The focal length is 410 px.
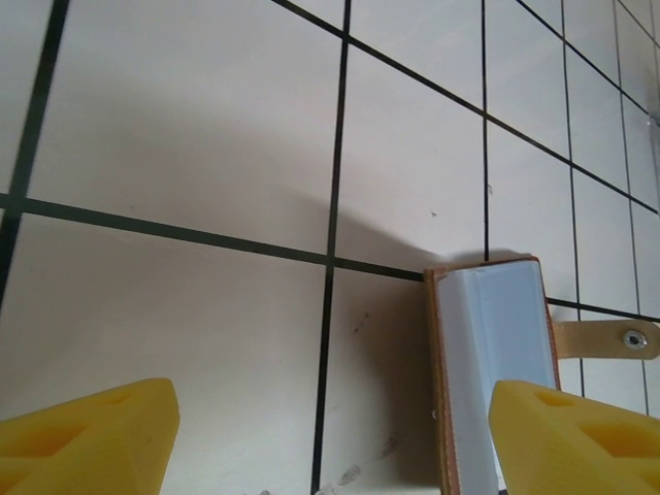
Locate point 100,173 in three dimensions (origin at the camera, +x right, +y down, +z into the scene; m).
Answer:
(-0.065, -0.022, 0.116)

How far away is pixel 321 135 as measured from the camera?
0.163 metres

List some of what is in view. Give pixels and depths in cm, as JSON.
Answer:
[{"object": "metal snap", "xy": [637, 339], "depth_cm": 21.5}]

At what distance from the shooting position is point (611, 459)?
0.196 ft

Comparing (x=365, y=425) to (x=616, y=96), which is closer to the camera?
(x=365, y=425)

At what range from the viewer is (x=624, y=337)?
0.714 feet

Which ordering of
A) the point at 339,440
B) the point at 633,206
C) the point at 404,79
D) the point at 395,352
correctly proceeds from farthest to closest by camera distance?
the point at 633,206 > the point at 404,79 > the point at 395,352 > the point at 339,440

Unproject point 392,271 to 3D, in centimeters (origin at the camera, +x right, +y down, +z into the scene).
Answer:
(2.8, 0.9, 17.6)

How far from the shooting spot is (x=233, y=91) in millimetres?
143

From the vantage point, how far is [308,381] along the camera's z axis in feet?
0.479

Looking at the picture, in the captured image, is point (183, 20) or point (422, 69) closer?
point (183, 20)

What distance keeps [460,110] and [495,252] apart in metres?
0.078

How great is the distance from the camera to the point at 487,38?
0.243 m

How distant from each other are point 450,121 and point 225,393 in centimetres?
17.0

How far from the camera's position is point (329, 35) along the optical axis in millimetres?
172

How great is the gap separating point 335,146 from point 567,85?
9.17 inches

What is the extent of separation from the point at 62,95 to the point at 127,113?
1.7cm

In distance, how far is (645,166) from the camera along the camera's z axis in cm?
36.9
